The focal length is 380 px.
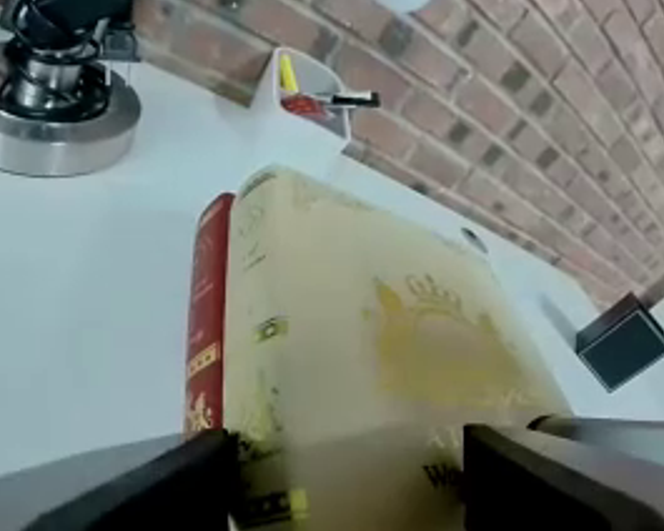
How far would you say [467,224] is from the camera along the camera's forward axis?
615 millimetres

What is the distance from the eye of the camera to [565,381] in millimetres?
419

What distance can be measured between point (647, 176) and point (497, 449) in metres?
0.923

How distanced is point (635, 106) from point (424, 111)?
42.2cm

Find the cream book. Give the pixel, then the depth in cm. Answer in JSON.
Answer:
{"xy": [364, 339], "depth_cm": 10.6}

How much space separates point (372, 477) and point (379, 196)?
1.377 feet

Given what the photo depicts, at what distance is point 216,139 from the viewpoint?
35.1 cm

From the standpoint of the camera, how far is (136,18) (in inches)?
13.32

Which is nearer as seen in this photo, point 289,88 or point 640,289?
point 289,88

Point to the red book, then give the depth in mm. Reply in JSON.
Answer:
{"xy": [206, 339], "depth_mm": 148}

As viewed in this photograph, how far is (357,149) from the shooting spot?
0.516m

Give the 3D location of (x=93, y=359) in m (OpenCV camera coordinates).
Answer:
(-0.112, 0.045, 0.161)

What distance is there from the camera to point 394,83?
45.3 centimetres

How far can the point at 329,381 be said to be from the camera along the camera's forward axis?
95 mm

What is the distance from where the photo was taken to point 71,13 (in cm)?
16.6

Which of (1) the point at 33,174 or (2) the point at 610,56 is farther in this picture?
(2) the point at 610,56

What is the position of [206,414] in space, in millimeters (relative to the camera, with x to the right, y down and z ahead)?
(-46, 55, 132)

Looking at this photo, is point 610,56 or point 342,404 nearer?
point 342,404

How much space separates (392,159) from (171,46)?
0.330 metres
